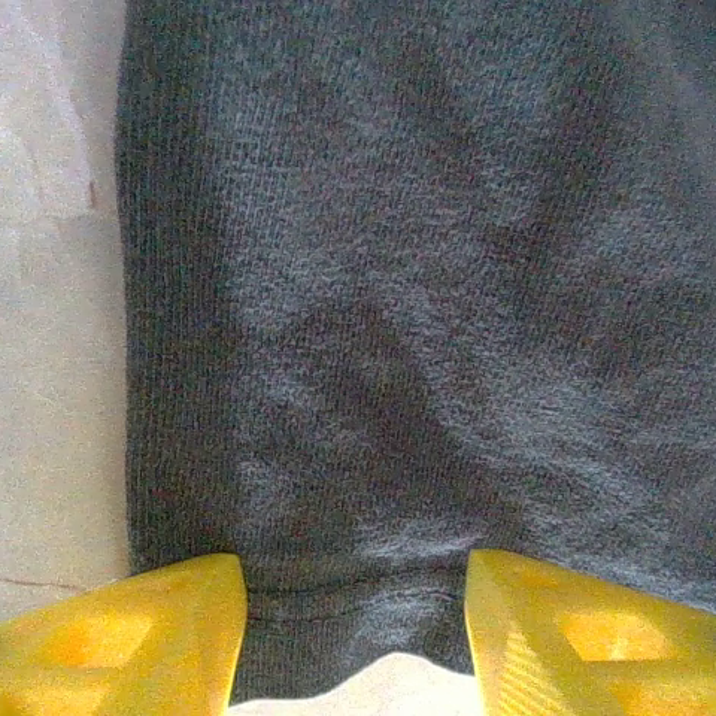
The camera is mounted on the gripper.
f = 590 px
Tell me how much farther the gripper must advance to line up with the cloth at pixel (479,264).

11 mm.

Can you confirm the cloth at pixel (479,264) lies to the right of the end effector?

Yes.

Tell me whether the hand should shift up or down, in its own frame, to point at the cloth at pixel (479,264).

Up.

